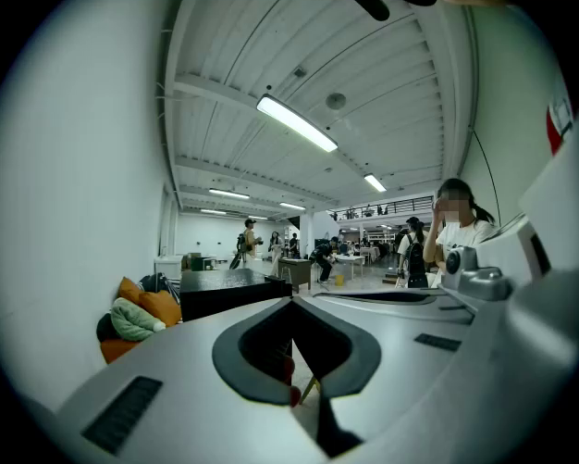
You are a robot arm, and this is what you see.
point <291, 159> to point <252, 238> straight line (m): 1.88
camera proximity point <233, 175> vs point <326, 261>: point <233, 175>
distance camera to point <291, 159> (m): 2.63
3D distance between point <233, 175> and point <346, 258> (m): 3.68
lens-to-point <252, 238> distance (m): 3.08
